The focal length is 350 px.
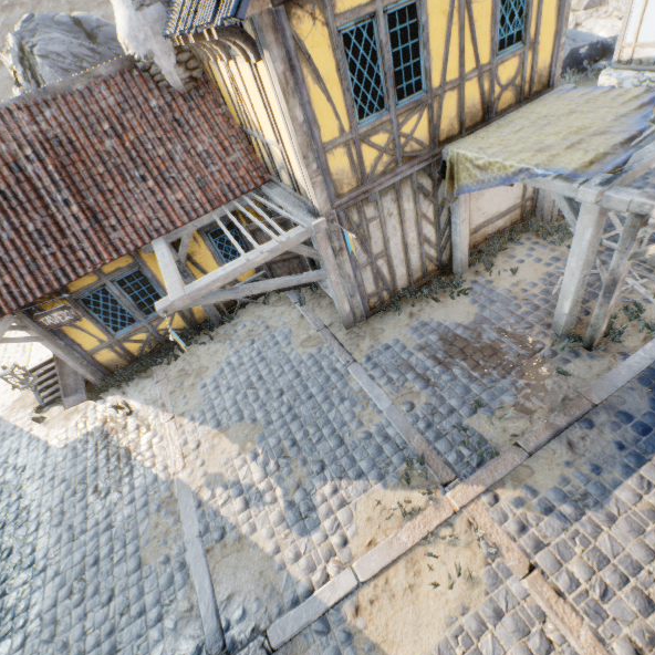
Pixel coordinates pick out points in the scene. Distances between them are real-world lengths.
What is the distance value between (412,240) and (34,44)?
48.5 feet

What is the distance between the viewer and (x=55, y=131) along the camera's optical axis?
25.6 feet

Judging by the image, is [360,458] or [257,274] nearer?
[360,458]

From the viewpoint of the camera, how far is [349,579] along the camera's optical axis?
499 centimetres

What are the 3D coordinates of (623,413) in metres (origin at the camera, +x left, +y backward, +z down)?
(-4.71, -5.52, 1.37)

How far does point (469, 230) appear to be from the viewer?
338 inches

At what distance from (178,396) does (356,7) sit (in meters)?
8.14

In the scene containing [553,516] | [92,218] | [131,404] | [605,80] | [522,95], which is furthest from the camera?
[605,80]

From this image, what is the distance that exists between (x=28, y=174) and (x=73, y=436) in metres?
5.96

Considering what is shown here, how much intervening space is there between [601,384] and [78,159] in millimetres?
11216

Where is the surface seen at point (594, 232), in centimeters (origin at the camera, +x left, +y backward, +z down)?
(-397, -520, -140)

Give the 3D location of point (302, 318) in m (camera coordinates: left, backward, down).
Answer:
(0.64, -9.29, -0.24)

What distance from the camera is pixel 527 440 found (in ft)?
18.3

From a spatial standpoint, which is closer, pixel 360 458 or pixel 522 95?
pixel 360 458

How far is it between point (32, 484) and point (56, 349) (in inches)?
119

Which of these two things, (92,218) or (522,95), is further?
(92,218)

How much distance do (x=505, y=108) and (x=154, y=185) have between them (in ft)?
25.0

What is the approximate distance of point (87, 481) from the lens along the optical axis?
7.57 m

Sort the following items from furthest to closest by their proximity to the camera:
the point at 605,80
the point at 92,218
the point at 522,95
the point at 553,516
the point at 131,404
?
the point at 605,80 → the point at 131,404 → the point at 92,218 → the point at 522,95 → the point at 553,516

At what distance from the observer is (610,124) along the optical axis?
560cm

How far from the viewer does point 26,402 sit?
33.2 ft

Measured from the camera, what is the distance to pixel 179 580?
568cm

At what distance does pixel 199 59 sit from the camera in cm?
815
